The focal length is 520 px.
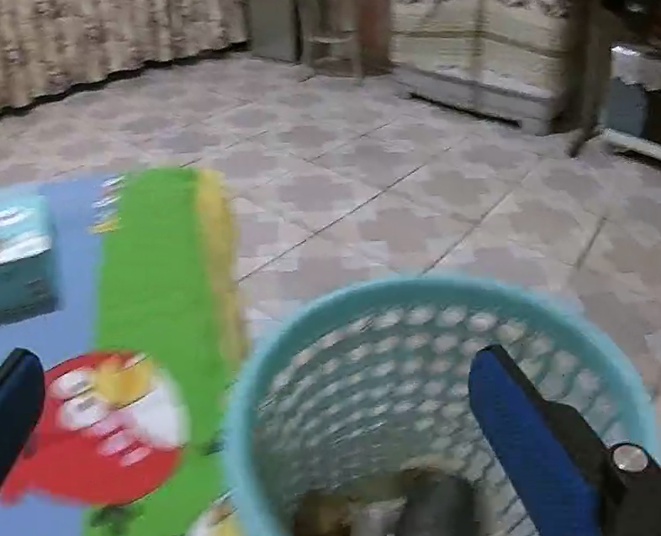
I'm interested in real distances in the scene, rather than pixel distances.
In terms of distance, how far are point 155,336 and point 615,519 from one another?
31.8 centimetres

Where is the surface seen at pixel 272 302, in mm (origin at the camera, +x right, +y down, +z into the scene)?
(-124, 74, 1113)

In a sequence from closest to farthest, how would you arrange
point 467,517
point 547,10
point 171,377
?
point 171,377 → point 467,517 → point 547,10

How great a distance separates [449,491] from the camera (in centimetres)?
35.5

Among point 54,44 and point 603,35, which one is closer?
point 603,35

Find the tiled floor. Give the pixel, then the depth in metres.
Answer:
(421, 185), 1.536 metres

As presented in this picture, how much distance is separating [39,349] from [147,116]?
195.8 centimetres

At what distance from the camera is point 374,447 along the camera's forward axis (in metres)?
0.441

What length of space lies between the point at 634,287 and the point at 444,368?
3.263 feet

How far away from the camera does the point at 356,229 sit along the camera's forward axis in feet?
4.410

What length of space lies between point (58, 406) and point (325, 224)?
1.110 meters

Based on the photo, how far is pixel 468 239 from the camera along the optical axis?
130.4 centimetres

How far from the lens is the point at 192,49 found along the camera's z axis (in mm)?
2705

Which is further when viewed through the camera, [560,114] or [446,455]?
[560,114]

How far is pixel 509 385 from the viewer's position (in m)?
0.098

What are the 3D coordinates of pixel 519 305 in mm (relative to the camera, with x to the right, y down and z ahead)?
(132, 29, 346)

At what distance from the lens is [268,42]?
274.4cm

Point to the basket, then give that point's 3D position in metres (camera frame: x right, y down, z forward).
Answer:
[430, 319], at (0.072, 0.038, 0.371)

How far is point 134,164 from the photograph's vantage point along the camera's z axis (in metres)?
1.662
